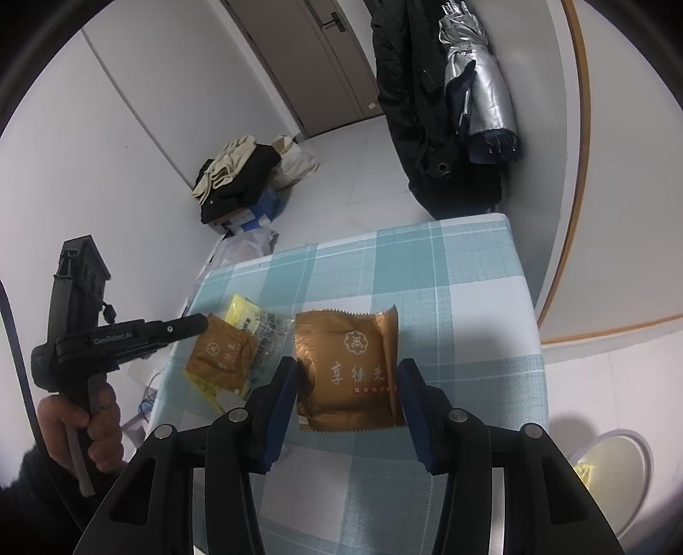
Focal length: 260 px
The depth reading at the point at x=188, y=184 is 111.1 cm.
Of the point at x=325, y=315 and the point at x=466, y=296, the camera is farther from the point at x=466, y=296.
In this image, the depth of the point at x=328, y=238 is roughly 104.7 cm.
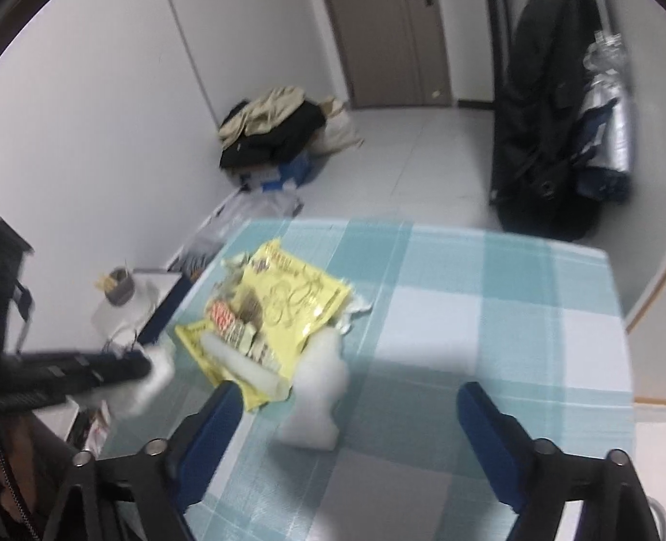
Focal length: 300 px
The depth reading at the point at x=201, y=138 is 110.3 cm.
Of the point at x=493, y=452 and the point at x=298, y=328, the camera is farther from the point at x=298, y=328.
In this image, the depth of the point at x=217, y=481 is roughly 16.2 cm.
